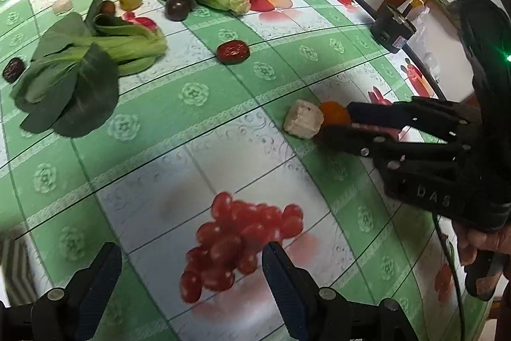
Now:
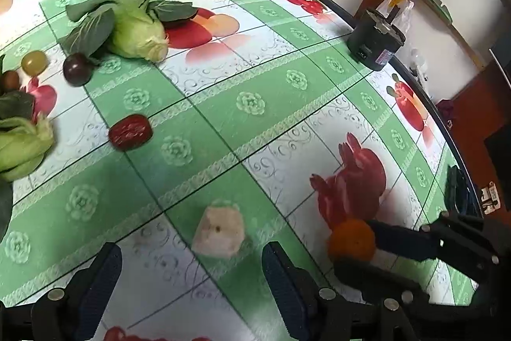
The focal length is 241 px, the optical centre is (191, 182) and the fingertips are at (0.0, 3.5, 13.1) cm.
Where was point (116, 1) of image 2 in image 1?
out of view
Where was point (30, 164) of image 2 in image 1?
[147, 61]
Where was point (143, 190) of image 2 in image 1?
[243, 91]
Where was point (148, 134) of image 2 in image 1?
[246, 55]
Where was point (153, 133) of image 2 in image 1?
[249, 55]
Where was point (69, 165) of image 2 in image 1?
[179, 69]
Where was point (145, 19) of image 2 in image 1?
out of view
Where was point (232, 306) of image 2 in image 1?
[313, 181]
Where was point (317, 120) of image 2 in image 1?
[352, 73]
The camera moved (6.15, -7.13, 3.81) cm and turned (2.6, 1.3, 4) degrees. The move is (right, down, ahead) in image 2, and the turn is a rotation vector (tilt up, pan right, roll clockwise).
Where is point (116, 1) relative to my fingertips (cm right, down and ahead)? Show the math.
In image 1: out of view, so can't triangulate
Depth by eye ≈ 15.3 cm
Right of the camera ≈ -6.3 cm
Down from the camera ≈ -15.2 cm
Offset = (right, down, depth) − fingertips = (-6.3, -15.2, 15.3) − (0.0, 3.5, 13.1) = (-6.3, -18.7, 2.2) cm
If I closed now, would that point be between the fingertips? no
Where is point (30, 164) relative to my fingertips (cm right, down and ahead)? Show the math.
In image 1: (147, 61)
Lens distortion: too large to triangulate
Depth by eye ≈ 13.3 cm
Right of the camera ≈ -10.6 cm
Down from the camera ≈ -1.2 cm
Offset = (right, down, depth) − fingertips = (-10.6, -1.2, 13.3) − (0.0, 3.5, 13.1) = (-10.6, -4.7, 0.2) cm
If I closed now, would that point be between the fingertips? no
